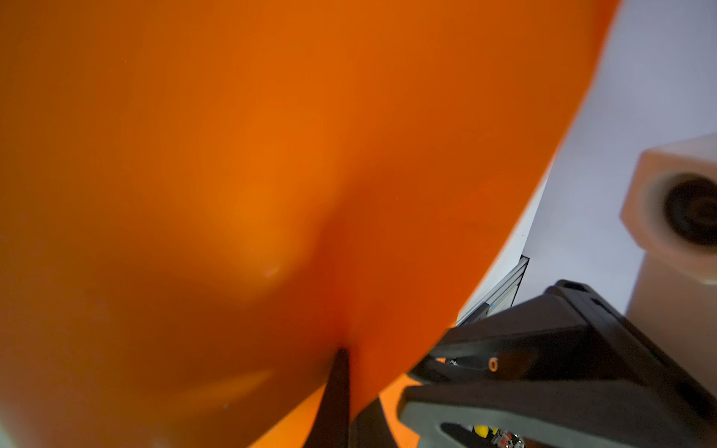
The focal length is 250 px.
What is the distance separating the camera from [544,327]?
108mm

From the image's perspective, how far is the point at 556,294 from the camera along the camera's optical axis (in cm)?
12.6

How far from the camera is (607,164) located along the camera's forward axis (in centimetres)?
45.7

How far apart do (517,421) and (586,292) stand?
86 mm

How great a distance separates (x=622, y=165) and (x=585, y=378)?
52.9 centimetres

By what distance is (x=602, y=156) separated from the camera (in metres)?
0.458

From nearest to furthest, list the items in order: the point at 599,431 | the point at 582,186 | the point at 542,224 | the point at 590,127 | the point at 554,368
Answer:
the point at 599,431 < the point at 554,368 < the point at 590,127 < the point at 582,186 < the point at 542,224

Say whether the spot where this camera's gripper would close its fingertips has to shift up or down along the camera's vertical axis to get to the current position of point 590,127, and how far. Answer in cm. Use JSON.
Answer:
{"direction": "up", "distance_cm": 20.9}

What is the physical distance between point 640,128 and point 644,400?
0.548 meters

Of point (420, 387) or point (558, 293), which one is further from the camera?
point (558, 293)

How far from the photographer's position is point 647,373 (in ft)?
0.296

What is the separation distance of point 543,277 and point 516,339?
64.6 cm

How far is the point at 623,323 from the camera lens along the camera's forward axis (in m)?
0.112

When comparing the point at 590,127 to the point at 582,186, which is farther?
the point at 582,186

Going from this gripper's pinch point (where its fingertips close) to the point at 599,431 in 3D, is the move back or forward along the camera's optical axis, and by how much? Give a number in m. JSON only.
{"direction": "back", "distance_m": 0.017}

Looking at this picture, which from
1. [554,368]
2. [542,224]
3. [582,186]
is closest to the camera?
[554,368]

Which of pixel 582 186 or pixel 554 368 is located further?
pixel 582 186

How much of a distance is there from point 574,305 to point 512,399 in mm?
60

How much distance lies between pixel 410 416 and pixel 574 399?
0.056 metres

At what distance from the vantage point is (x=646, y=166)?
0.254 ft

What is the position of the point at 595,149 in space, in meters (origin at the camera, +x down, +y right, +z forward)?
(-0.122, 0.445, 0.461)

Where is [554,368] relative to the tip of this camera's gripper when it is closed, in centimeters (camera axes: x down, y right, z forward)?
(1.2, 9.4, 2.1)

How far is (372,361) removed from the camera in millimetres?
86

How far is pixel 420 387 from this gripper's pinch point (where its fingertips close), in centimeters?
2.8

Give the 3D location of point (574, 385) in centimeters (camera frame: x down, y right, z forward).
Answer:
(5.3, 7.7, 8.7)

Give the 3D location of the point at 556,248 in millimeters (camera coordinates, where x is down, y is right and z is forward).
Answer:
(57, 459, 566)

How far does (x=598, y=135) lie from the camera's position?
45.1cm
